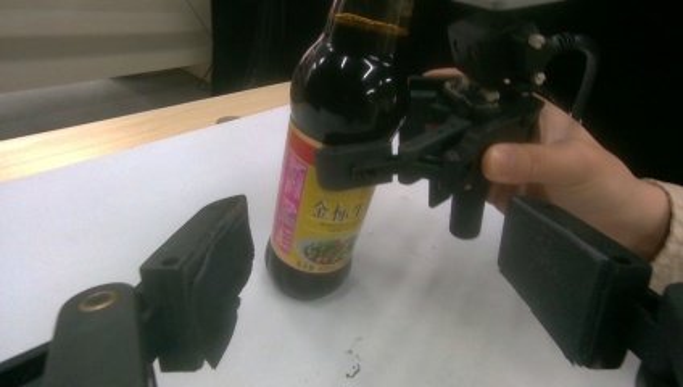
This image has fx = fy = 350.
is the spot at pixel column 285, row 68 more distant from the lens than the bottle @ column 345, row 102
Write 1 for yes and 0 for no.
1
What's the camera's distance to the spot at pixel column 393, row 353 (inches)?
It's roughly 9.6 inches from the lens.
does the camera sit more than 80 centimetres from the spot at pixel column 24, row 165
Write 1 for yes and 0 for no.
0
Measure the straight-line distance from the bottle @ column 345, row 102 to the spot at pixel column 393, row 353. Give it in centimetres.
Close to 17.7 centimetres.
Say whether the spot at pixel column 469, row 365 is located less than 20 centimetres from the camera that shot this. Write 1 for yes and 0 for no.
0
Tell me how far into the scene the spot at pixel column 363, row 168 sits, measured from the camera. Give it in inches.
It's about 6.6 inches away.
